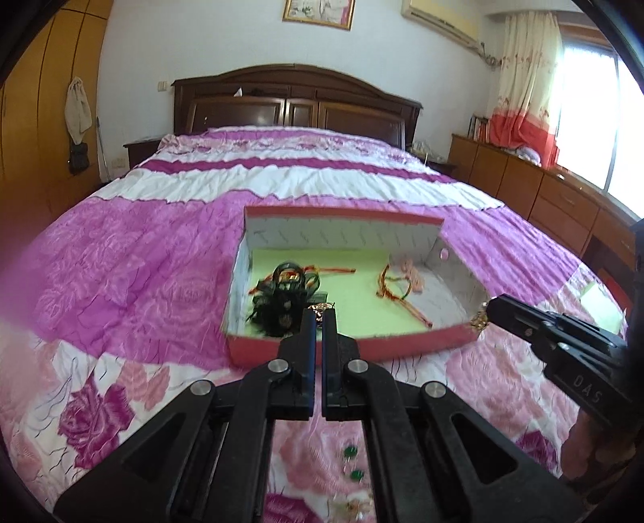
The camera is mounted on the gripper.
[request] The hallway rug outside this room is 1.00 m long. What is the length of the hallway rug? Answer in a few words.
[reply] 1.00 m long
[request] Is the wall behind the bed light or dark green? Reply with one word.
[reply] White
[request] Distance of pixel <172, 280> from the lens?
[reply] Maybe 0.265 metres.
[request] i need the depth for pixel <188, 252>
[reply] The depth is 0.314 metres.
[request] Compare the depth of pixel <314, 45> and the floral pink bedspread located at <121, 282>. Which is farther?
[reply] The more distant is pixel <314, 45>.
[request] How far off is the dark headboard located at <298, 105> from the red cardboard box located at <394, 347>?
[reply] It's about 1.853 metres.
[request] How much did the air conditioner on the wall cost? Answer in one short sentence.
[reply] I can't tell its price from the photo.
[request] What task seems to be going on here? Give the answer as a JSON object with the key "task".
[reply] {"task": "sorting small accessories into or out of a box with a gripper"}
